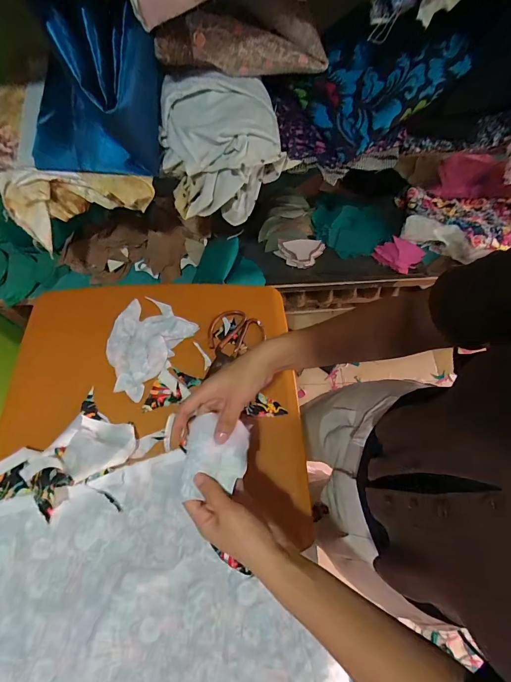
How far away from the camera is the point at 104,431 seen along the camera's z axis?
53.7cm

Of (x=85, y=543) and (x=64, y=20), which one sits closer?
(x=64, y=20)

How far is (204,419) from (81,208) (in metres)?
0.449

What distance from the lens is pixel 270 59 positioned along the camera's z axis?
48.9cm

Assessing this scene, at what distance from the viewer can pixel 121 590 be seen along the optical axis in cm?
45.3

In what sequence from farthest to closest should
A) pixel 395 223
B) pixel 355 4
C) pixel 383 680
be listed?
pixel 395 223, pixel 355 4, pixel 383 680

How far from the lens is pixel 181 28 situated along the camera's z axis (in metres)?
0.436

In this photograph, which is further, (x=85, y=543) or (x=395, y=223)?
(x=395, y=223)

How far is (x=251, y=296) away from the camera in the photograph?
652 mm

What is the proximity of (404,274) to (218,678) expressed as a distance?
0.791m

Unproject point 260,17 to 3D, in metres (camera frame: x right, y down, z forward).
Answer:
(0.007, -0.467, 0.486)

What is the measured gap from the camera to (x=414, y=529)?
0.281 metres

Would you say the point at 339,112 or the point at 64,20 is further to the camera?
the point at 339,112

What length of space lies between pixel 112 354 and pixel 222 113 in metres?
0.424

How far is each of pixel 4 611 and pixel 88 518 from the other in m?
0.139

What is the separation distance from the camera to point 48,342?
2.278 ft

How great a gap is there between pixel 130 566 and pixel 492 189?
3.665 feet

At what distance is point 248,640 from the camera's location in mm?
441

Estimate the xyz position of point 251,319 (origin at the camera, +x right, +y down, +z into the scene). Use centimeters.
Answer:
(-0.7, -4.0, 62.4)

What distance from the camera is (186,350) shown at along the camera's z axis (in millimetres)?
601

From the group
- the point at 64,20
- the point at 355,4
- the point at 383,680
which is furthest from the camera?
the point at 355,4

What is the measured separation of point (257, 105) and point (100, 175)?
26.0cm

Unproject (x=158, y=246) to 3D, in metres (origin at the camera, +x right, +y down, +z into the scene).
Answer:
(-0.223, -0.218, 0.778)
